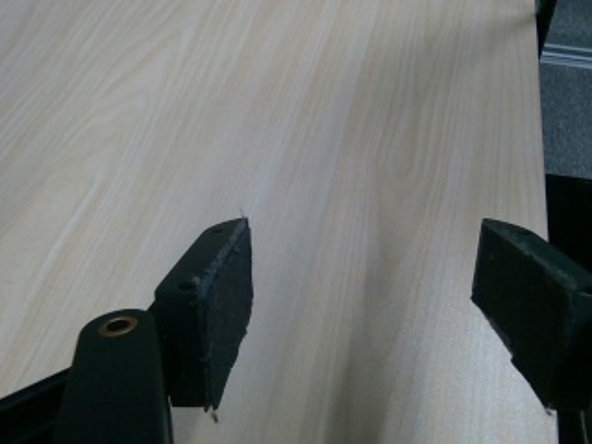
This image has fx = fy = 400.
Relative to the camera, pixel (6,367) sits at a depth of 17.6 centimetres.
From the look of it, pixel (439,406) is 14.8 centimetres from the camera.
The Euclidean distance from pixel (411,250) to pixel (6,367) measures 17.9 centimetres.
The camera's distance to pixel (411,250) is greater than its distance to pixel (389,406) by 3.1 centimetres.
Measured in 3D, the distance from pixel (439,406) to pixel (12,54) is 33.6 centimetres.
The direct distance between pixel (63,86) and pixel (389,406) works out to 26.5 centimetres.
Measured from the camera, the closer of pixel (520,43) and pixel (12,54) is pixel (520,43).
